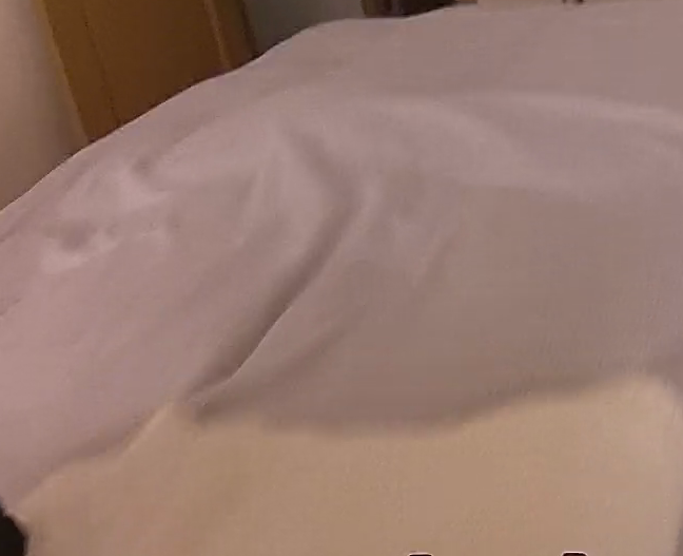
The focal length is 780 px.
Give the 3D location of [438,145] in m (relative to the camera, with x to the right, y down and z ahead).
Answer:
(0.077, -0.109, 0.637)

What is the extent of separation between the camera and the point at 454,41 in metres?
1.043

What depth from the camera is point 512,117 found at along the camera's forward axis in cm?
64.6

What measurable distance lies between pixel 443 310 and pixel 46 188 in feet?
2.032

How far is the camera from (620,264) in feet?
1.534

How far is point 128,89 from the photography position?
82.32 inches

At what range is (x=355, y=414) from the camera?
0.389 m

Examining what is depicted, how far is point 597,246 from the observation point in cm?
49.3

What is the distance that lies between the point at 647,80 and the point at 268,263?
1.391 feet

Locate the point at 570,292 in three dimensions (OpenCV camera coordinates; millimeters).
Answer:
(135, 7, 454)

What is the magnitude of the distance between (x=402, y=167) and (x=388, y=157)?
0.019 metres

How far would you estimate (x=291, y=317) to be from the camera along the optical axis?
1.654ft

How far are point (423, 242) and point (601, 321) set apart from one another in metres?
0.160

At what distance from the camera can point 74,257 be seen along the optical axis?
2.217ft

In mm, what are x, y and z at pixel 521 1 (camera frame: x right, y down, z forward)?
(454, -763, 2014)

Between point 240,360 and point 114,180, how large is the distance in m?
0.419

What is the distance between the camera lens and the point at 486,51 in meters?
0.961
